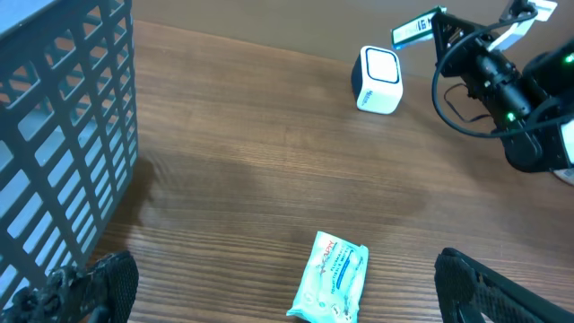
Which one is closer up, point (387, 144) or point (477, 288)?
Point (477, 288).
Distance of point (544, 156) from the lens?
35.0 cm.
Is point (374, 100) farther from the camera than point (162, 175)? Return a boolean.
True
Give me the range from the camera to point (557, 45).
70.3 cm.
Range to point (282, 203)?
41.4 cm.
